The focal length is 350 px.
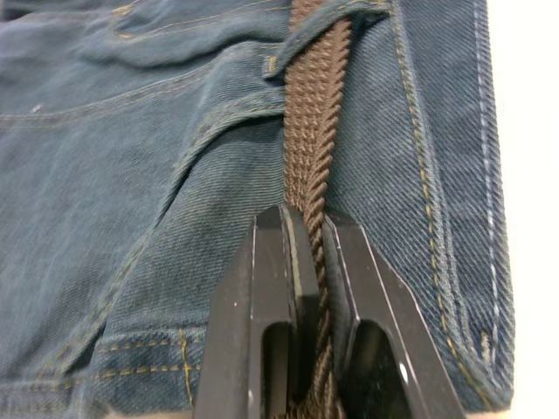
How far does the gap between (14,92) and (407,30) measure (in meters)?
0.231

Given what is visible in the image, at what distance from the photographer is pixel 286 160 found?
9.9cm

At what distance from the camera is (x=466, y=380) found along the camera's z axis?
71 millimetres

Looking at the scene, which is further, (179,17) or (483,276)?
(179,17)

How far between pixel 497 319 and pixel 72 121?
0.205 metres

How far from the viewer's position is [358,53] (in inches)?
4.44

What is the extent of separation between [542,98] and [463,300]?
0.212 feet

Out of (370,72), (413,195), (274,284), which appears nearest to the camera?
(274,284)

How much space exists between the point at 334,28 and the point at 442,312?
87mm

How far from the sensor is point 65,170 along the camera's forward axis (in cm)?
16.4

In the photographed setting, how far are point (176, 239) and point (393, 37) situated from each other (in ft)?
0.309

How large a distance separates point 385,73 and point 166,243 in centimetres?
8.5

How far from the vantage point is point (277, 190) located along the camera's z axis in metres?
0.110

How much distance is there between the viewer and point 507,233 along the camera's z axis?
84mm

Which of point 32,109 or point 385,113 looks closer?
point 385,113

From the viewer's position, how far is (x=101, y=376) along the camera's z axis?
0.278 ft

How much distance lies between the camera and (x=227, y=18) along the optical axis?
0.159m

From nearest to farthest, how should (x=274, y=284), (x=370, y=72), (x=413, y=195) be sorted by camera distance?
(x=274, y=284) → (x=413, y=195) → (x=370, y=72)

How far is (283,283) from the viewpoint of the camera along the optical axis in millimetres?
62

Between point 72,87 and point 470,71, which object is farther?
point 72,87

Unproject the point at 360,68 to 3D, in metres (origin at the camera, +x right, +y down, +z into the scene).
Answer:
(0.027, -0.045, 0.111)

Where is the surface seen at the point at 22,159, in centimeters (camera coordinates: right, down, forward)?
(-13.9, -2.7, 18.6)

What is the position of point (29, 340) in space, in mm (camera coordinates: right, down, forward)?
(-84, 45, 115)
